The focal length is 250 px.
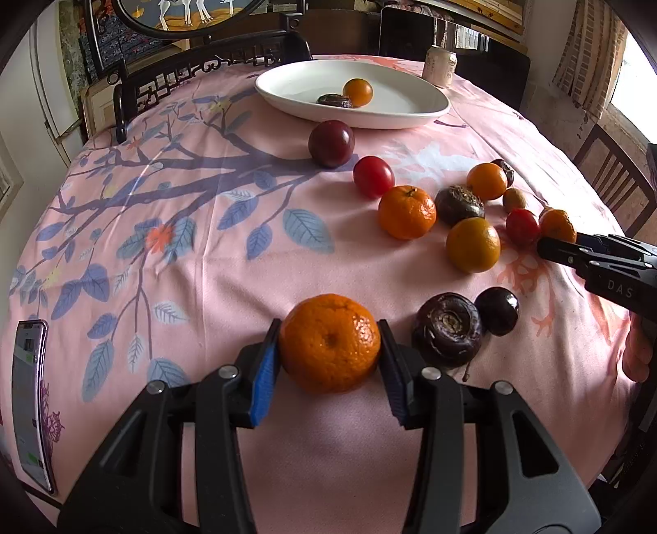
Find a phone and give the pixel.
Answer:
(31,403)

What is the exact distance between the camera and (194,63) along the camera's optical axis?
30.3cm

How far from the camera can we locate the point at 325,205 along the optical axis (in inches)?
7.07

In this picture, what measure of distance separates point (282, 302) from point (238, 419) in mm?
79

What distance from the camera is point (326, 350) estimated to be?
0.300 ft

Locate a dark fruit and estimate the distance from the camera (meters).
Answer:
(335, 101), 0.228 meters

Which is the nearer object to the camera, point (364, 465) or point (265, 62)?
point (364, 465)

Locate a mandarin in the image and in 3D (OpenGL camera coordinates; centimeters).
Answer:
(331,343), at (0.1, -3.2, -9.3)

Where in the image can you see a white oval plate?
(411, 117)

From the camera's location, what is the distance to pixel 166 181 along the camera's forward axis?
19.4 cm

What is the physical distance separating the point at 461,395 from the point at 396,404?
0.076 ft

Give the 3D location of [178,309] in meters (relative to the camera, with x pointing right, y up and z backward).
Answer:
(-0.089, -0.029, -0.128)

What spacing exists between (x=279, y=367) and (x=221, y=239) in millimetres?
95

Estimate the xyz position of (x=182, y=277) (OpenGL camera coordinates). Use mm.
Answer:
(-92, -11, -140)

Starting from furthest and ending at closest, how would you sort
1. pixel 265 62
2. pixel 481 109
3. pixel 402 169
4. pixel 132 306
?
pixel 265 62 > pixel 481 109 > pixel 402 169 > pixel 132 306

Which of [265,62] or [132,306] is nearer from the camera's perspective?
[132,306]

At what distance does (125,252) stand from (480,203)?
0.905 feet

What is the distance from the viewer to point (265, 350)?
3.54 inches

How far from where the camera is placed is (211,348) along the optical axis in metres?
0.118

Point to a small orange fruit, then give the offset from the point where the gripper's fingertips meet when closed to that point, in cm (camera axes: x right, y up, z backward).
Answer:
(357, 91), offset (3.5, 23.3, -11.8)

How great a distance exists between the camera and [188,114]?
0.277 metres

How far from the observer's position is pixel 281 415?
4.06 inches
